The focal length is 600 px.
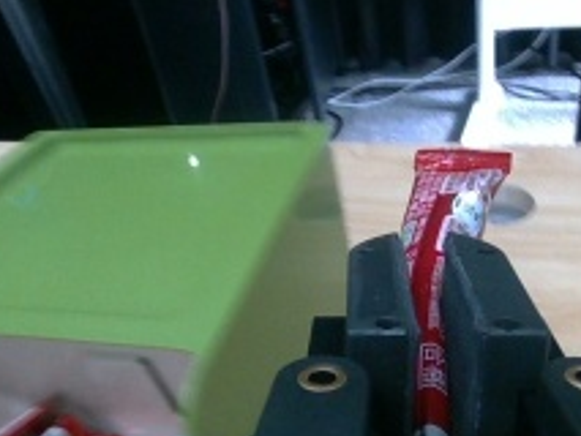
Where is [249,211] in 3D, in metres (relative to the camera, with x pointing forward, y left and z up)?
(0.192, 0.012, 0.002)

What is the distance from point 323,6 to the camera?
1914 mm

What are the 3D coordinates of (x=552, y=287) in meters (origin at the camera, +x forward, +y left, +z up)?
(0.308, -0.143, -0.038)

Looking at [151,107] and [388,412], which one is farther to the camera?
[151,107]

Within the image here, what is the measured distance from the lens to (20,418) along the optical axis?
0.23 m

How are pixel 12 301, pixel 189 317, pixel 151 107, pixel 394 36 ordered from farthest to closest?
pixel 394 36
pixel 151 107
pixel 12 301
pixel 189 317

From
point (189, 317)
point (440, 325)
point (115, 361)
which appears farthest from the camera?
point (115, 361)

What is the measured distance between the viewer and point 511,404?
0.07 m

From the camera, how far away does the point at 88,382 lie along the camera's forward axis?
0.23 m

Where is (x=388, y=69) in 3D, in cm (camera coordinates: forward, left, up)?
(206.9, -34.6, 51.3)

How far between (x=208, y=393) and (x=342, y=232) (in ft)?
0.39

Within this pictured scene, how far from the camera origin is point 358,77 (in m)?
2.08

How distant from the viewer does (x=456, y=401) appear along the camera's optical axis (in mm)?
82

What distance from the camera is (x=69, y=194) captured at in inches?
9.14

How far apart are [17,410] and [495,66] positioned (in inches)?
73.81

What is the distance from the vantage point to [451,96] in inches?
72.39

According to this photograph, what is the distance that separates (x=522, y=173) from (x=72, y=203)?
0.30 meters

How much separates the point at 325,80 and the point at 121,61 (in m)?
0.69

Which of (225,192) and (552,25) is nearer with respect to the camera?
(225,192)

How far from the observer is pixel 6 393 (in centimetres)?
24.8

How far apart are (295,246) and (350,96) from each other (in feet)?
6.09

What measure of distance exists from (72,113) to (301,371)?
61.82 inches

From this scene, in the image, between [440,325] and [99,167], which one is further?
[99,167]
